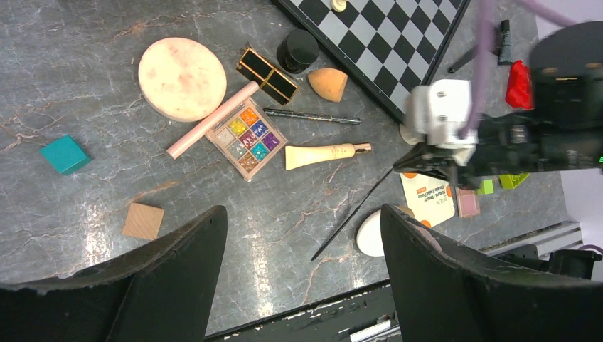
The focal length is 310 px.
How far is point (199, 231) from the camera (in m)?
0.108
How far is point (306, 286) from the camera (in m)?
0.381
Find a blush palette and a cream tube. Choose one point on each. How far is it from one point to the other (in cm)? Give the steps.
Blush palette: at (247, 138), depth: about 35.8 cm
Cream tube: at (300, 156), depth: about 38.1 cm
Difference in the image plane: about 6.4 cm
Depth difference = 38.1 - 35.8 = 2.3 cm
Total distance = sqrt(difference in the image plane^2 + depth difference^2) = sqrt(6.4^2 + 2.3^2) = 6.8 cm
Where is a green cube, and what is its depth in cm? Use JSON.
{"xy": [63, 153], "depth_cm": 26.3}
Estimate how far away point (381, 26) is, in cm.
45.2
